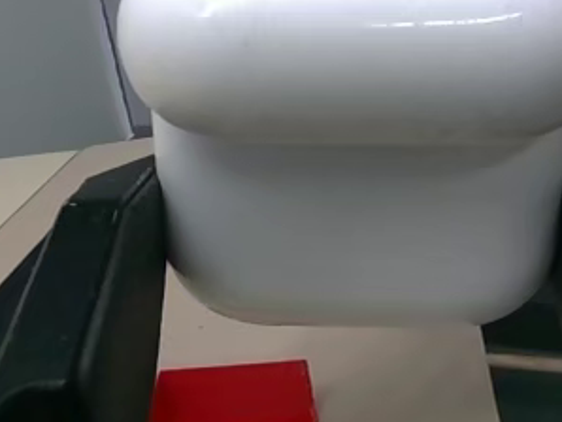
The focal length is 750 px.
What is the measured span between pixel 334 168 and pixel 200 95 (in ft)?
0.07

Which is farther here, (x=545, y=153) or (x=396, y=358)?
(x=396, y=358)

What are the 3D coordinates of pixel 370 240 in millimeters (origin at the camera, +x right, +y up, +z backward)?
(11, -3, -89)

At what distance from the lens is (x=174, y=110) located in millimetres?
75

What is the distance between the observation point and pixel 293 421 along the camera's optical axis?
34.5 cm

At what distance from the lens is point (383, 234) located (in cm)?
8.9

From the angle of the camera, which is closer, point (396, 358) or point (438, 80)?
point (438, 80)

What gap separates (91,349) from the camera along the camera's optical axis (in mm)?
65

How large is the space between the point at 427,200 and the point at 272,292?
2.3 centimetres

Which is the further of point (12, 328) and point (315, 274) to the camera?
point (315, 274)

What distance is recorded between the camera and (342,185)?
86 mm

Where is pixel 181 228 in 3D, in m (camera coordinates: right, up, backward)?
(-0.012, -0.002, -0.092)

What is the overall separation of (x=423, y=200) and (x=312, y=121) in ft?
0.06

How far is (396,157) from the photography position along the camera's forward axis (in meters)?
0.08

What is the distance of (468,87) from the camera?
7.1 cm

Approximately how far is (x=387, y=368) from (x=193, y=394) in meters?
0.09

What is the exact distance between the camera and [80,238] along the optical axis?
0.08m

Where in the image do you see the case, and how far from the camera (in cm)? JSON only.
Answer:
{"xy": [368, 140], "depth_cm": 7.7}
